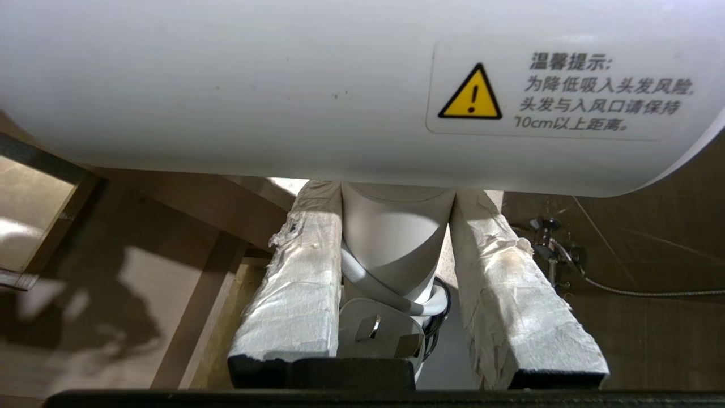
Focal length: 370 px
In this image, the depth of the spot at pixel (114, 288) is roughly 60.7 cm.
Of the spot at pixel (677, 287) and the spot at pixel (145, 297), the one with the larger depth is the spot at pixel (677, 287).
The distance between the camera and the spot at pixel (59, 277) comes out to 55.9 cm.
